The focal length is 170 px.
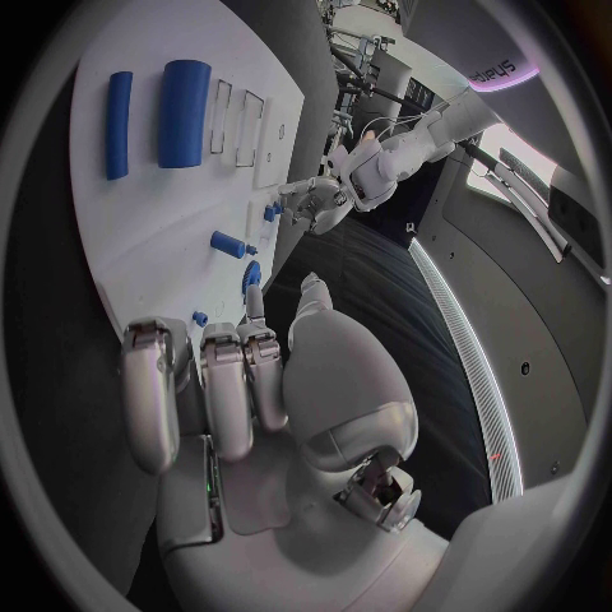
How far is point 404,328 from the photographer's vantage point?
116.1cm

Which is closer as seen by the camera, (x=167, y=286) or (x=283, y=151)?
(x=167, y=286)

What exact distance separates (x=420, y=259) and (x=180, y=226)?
115.41 inches

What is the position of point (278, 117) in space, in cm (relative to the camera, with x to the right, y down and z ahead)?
(-3.7, -23.8, 20.8)

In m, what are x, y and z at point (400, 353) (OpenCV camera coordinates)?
(0.637, 0.248, 0.979)

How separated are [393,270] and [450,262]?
2.715 ft

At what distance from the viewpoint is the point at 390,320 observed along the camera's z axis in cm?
116.8

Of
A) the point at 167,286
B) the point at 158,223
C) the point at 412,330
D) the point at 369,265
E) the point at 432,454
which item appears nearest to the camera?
the point at 158,223

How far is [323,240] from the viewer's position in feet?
5.436

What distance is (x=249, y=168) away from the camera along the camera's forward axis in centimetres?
20.5

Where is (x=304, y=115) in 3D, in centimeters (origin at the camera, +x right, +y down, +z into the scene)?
(0.5, -35.5, 30.6)

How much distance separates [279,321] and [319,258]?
0.712m

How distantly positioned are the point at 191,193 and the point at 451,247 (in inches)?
100.75

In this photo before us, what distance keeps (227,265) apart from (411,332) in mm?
1332

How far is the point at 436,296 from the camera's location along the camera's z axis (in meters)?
1.689

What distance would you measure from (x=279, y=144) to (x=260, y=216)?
111mm

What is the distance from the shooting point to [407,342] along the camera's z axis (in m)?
1.066

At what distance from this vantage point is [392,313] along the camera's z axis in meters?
1.233

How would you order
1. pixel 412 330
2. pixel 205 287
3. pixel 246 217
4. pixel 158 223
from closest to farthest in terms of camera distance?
pixel 158 223 → pixel 205 287 → pixel 246 217 → pixel 412 330

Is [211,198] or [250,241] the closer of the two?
[211,198]

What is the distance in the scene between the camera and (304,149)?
0.403 meters

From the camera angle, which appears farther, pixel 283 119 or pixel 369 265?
pixel 369 265

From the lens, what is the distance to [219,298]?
237 mm
